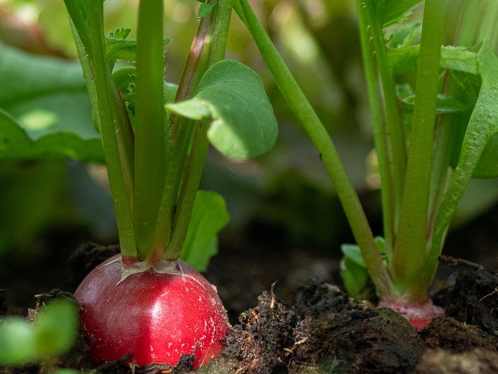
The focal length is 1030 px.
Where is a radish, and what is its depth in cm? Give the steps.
Pixel: (151, 313)
Edges: (78, 301), (227, 325)
Size in pixels = sqrt((227 - 78)**2 + (325 - 301)**2) = 151 px
Physical size ~ 2.5 cm
Depth = focal length * physical size / size in pixels = 1030 * 2.5 / 151 = 17.1 cm
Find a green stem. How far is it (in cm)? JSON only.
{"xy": [374, 102], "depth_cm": 20.5}
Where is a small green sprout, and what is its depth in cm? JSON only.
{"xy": [29, 339], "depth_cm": 13.4}
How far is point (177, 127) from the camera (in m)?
0.183
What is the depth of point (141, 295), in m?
0.173
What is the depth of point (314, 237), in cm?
35.7
